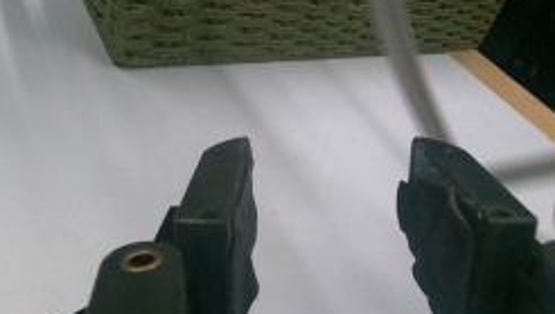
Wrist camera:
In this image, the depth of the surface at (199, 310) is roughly 3.0 in.
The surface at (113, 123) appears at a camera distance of 11.2 in.
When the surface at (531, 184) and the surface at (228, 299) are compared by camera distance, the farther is the surface at (531, 184).
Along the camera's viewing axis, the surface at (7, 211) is 8.8 in out.
